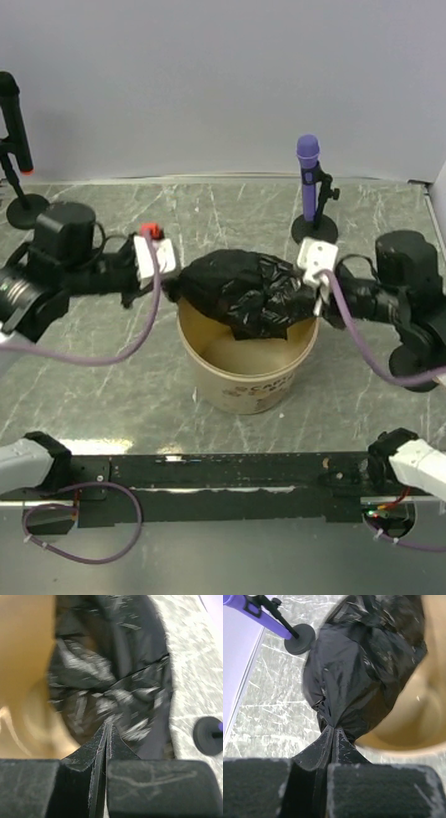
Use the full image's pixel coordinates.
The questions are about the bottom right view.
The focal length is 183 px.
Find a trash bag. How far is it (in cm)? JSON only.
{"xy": [362, 674], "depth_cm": 17.4}
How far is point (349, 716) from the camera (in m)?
0.157
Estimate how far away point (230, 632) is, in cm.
60.7
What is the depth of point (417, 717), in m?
0.432
